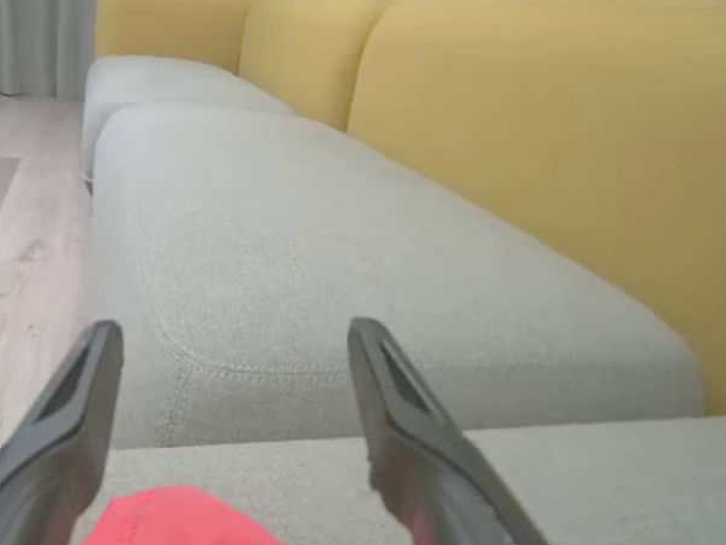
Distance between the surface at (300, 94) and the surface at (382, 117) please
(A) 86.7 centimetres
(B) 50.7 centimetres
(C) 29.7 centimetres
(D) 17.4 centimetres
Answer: B
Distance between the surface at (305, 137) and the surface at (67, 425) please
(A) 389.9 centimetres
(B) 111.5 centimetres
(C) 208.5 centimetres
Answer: B
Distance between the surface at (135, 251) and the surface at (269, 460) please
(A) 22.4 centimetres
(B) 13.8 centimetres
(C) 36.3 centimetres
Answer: C
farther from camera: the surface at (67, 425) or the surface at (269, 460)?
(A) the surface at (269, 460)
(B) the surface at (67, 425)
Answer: A
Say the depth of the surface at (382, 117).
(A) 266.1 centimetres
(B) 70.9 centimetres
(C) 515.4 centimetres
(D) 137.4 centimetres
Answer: D
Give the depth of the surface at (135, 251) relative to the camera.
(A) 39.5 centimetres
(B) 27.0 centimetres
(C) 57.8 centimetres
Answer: C
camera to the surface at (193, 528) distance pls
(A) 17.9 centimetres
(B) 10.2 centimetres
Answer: A
